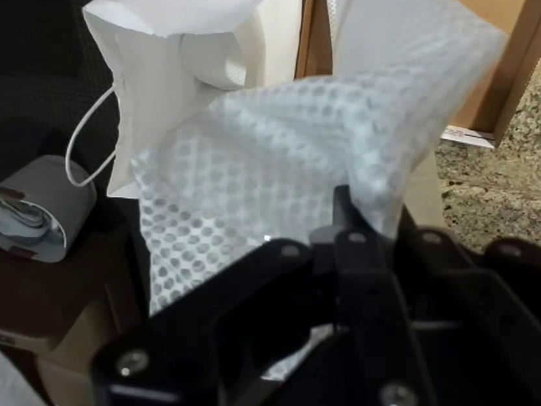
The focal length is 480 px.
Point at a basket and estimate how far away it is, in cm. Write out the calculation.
Position in the image: (40, 200)
Edge pixels: (15, 172), (68, 251)
Size in pixels = √((68 − 15)² + (251 − 172)²) = 95 px
Actual size ≈ 38.9 cm
Depth = focal length × actual size ÷ size in pixels = 480 × 38.9 ÷ 95 = 196.5 cm
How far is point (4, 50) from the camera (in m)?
1.794
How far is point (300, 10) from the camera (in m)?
0.657
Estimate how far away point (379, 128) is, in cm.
14.1
